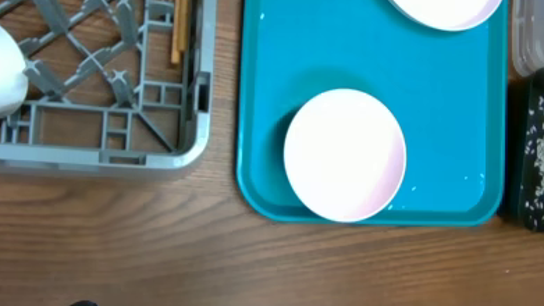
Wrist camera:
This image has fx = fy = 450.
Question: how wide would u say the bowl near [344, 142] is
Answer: approx. 115 mm

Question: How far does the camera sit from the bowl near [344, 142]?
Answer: approx. 437 mm

